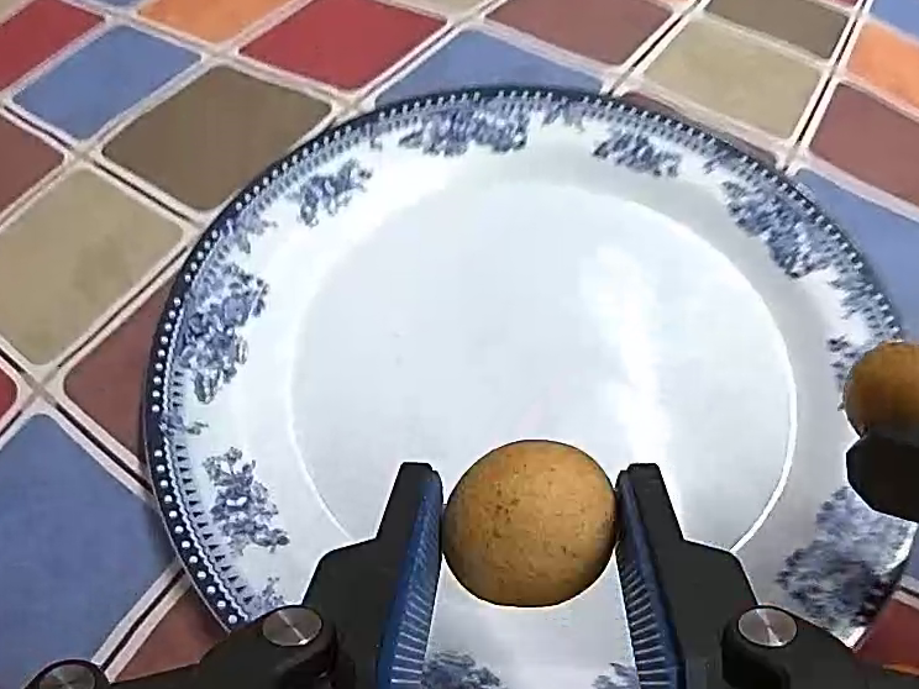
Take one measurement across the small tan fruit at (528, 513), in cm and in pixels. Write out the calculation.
Actual size ≈ 2.5 cm
Opposite edges: (528, 441), (528, 605)
Size in the image = 605 - 441 = 164 px
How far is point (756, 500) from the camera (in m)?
0.187
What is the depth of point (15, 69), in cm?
28.3
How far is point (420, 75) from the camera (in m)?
0.290
